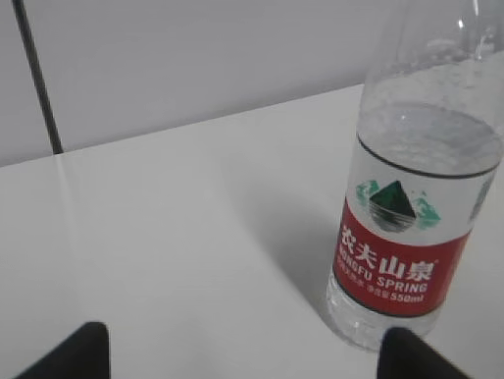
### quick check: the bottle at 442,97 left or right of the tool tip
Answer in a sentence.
For the bottle at 442,97, it's right.

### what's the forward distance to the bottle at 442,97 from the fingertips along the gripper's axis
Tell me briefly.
3.7 inches forward.

